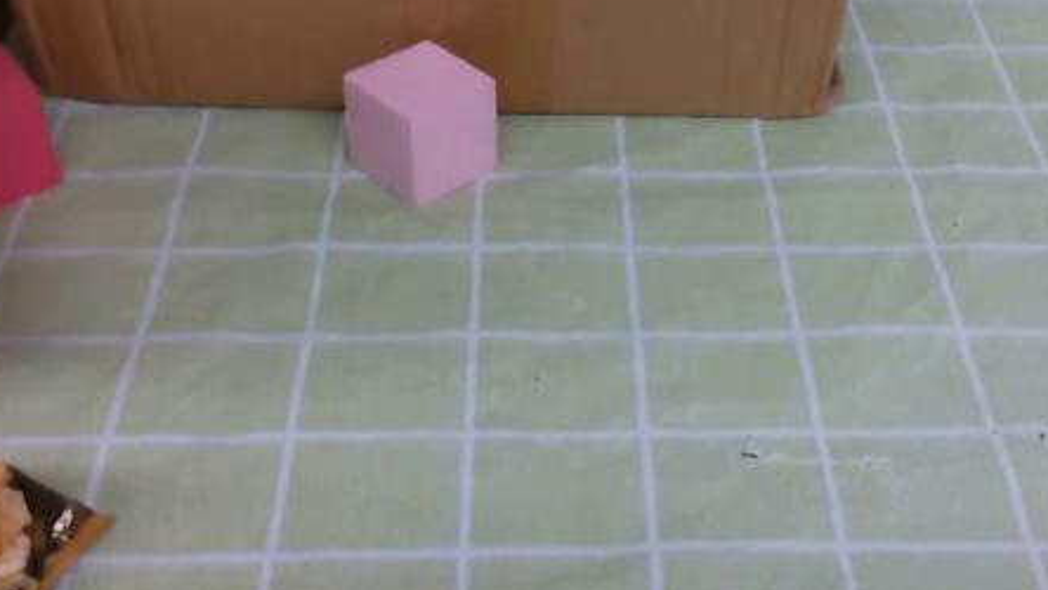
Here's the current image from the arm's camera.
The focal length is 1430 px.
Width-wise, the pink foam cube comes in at 2 inches.
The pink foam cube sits 19 inches from the camera.
